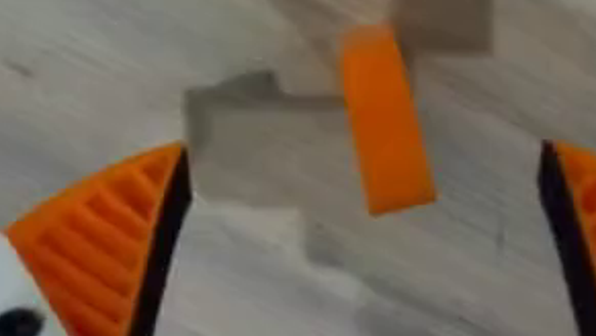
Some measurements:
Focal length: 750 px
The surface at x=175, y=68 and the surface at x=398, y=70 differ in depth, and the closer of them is the surface at x=398, y=70.
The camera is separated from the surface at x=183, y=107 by 12 inches.
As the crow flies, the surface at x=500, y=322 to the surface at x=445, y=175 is 3 inches.
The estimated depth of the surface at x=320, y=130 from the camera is 12 inches.
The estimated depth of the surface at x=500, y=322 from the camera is 13 inches.
